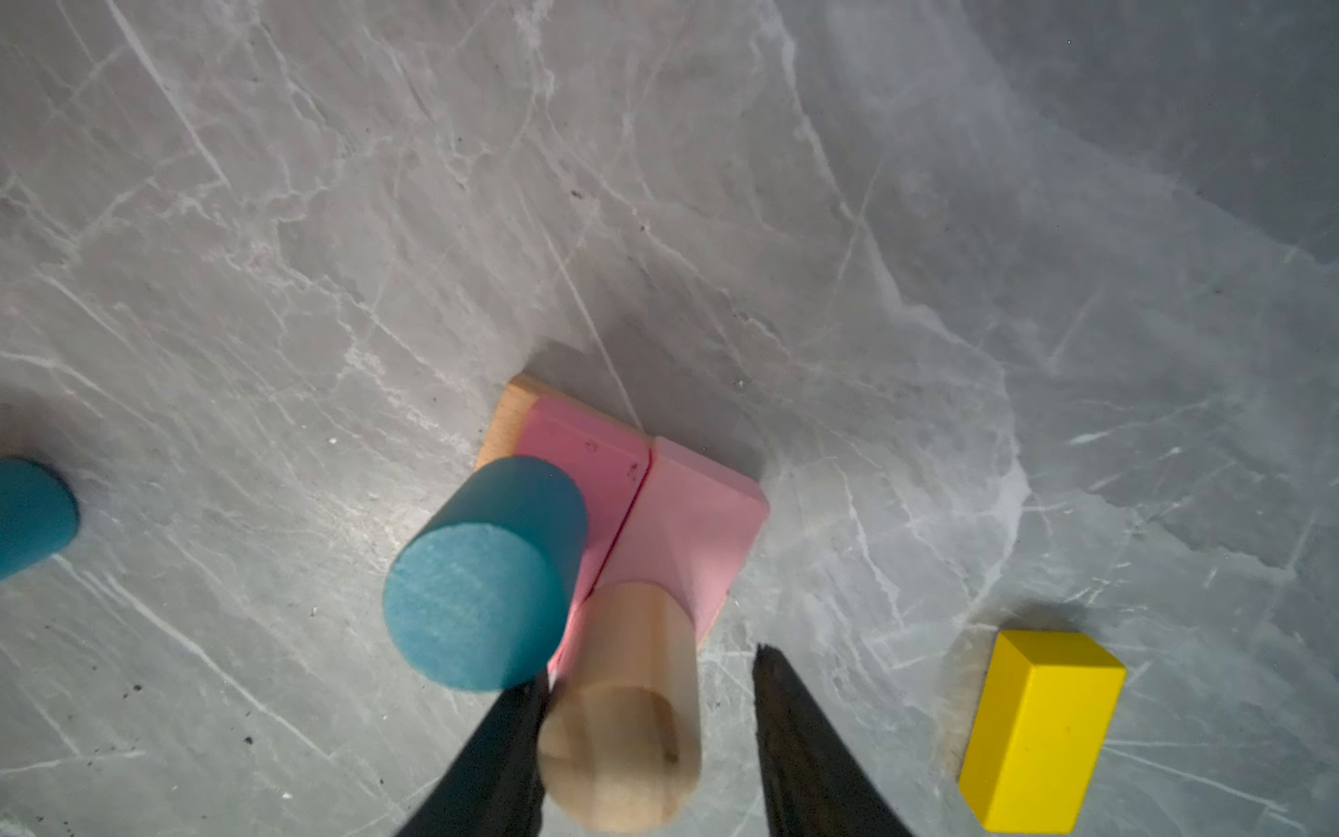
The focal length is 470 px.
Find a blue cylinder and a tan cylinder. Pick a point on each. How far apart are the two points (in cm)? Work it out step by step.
Blue cylinder: pixel (481, 579), depth: about 7.5 cm
Tan cylinder: pixel (621, 734), depth: about 8.2 cm
Gap in the image plane: about 3.5 cm
Depth gap = 8.2 - 7.5 = 0.7 cm
Total distance = sqrt(gap in the image plane^2 + depth gap^2) = sqrt(3.5^2 + 0.7^2) = 3.6 cm
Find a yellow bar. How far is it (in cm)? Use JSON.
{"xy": [1053, 681], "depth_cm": 13.9}
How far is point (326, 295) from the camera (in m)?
0.123
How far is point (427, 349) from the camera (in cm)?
12.7
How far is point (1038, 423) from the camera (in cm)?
13.7
